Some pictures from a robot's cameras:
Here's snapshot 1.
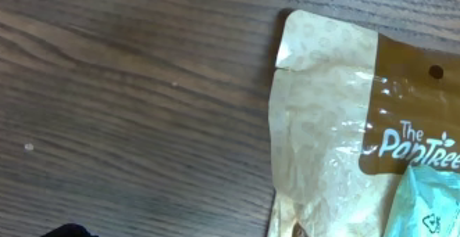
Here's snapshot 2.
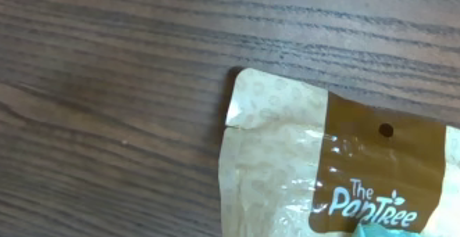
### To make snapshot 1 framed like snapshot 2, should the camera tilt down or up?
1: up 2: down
1

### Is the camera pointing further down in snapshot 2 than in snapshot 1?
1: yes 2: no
2

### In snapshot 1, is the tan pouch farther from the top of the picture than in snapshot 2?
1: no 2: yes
1

